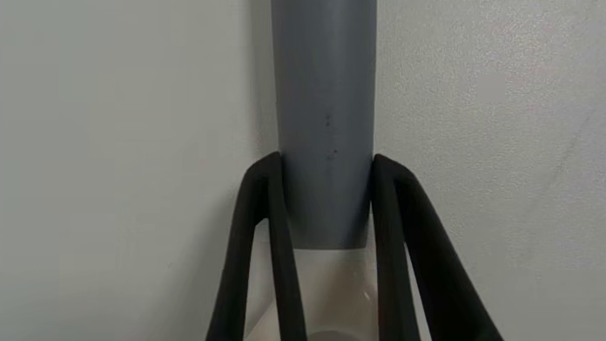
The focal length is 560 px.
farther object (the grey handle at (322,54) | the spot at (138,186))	The spot at (138,186)
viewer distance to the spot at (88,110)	5.6 inches
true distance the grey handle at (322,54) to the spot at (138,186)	2.3 inches
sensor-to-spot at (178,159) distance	5.6 inches
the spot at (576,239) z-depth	5.5 inches
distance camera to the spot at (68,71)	5.7 inches
